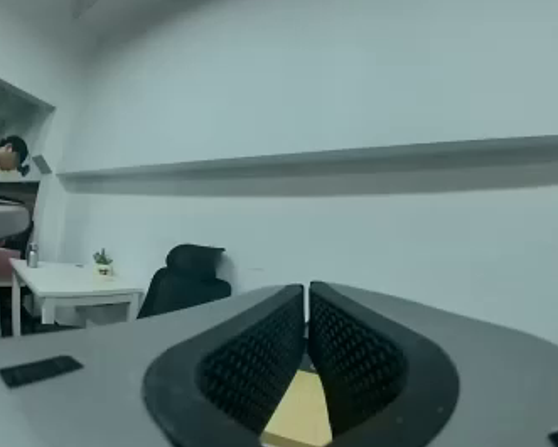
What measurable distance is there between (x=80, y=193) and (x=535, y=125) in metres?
3.179

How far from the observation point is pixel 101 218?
1.862 meters

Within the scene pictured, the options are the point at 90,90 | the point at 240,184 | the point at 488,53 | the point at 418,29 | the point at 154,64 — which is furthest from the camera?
the point at 90,90

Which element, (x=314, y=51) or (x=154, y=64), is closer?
(x=314, y=51)

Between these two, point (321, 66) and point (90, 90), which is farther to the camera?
point (90, 90)

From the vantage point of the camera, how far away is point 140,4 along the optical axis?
1805mm

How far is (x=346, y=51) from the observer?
949 mm

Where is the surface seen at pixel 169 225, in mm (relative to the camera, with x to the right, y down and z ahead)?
(-657, 26, 1510)

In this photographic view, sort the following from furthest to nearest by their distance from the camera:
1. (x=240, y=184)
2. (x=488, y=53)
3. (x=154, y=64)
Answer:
(x=154, y=64) > (x=240, y=184) > (x=488, y=53)

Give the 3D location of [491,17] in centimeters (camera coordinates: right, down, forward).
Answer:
(95.4, -86.8, 65.4)

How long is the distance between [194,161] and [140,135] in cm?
58.5

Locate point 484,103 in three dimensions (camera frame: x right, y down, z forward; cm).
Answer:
(76.9, -41.0, 69.3)

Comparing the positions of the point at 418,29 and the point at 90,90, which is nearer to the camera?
the point at 418,29

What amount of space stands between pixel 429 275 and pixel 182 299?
1048mm

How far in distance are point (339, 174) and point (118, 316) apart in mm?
1582

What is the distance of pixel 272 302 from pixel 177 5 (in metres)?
2.622

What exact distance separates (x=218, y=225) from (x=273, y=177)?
39.2cm

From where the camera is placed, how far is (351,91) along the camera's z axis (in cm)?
92.5

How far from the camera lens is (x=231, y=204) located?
4.347ft

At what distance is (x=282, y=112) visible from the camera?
41.63 inches

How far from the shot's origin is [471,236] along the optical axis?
2.764ft

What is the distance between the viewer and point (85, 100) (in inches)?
82.04

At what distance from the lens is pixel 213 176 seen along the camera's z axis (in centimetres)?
140.1
